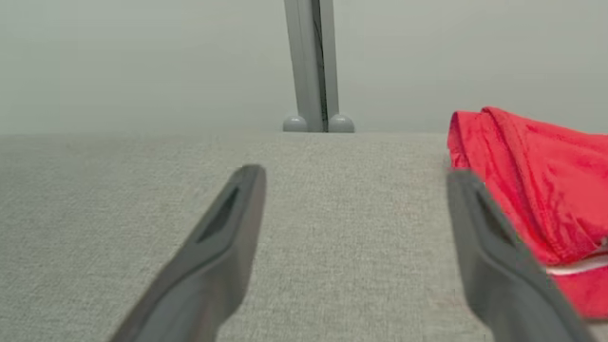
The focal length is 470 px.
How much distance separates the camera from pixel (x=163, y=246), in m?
That's 0.284 metres.
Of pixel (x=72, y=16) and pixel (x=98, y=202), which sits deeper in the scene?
The farther one is pixel (x=72, y=16).
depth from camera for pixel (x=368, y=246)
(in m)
The depth is 0.264 metres.
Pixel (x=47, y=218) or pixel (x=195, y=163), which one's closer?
Pixel (x=47, y=218).
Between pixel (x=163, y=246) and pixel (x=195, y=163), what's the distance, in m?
About 0.105 metres, straight-line.
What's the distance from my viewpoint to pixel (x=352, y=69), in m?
I'd say 0.666 metres.
